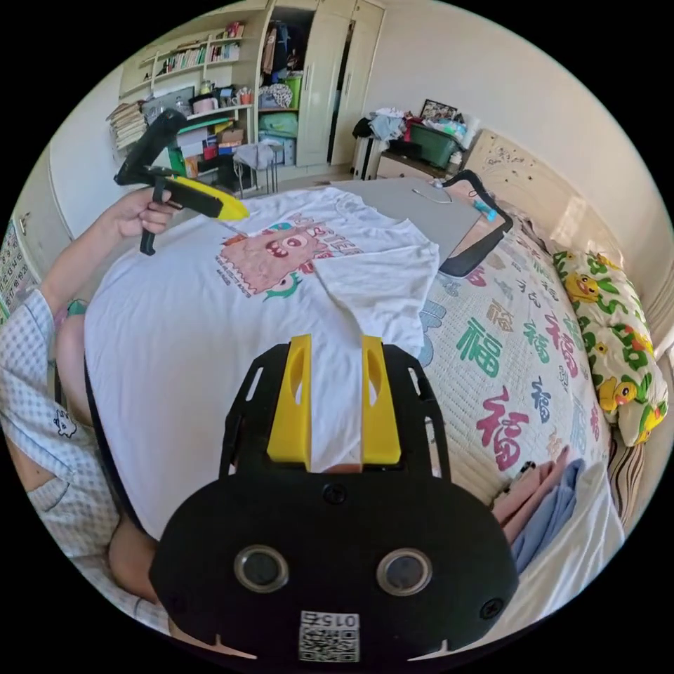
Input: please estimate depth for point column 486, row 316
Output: 31.1 centimeters
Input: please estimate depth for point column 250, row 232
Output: 32.7 centimeters
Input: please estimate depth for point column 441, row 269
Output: 35.5 centimeters
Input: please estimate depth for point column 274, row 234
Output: 32.8 centimeters
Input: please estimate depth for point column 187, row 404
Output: 17.0 centimeters
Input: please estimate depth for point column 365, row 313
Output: 25.8 centimeters
